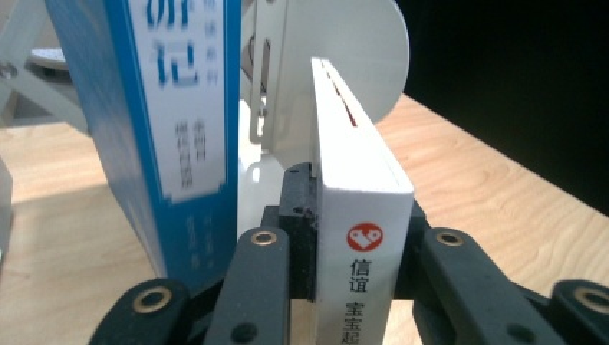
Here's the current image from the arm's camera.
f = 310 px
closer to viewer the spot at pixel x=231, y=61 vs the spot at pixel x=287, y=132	The spot at pixel x=231, y=61.
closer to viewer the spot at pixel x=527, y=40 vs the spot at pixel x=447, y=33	The spot at pixel x=527, y=40.
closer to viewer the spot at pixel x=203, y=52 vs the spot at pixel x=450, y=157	The spot at pixel x=203, y=52.
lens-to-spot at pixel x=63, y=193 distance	0.244 m.
